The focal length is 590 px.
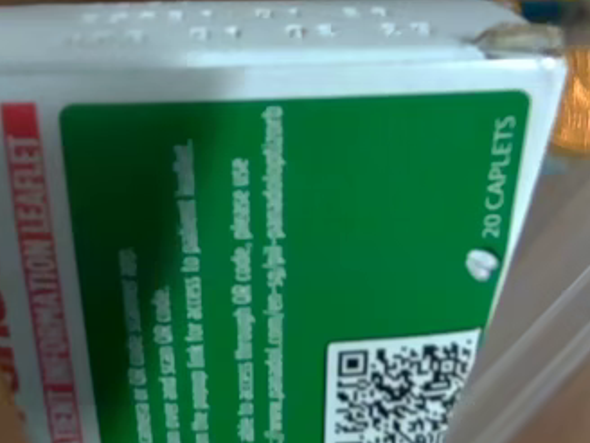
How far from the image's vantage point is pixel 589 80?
228 millimetres

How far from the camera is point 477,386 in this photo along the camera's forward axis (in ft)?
0.88

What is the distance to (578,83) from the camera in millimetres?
228

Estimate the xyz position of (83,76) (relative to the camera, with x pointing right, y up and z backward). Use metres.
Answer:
(-0.016, 0.011, -0.043)

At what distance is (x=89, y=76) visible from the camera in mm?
43

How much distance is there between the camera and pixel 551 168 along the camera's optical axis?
0.899 ft

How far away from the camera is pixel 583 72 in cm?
22.8

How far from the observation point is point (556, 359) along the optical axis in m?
0.27

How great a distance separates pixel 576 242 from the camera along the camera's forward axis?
270 mm

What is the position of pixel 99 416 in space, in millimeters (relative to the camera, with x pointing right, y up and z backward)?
(-20, -20, -57)

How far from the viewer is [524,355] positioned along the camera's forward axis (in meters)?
0.27
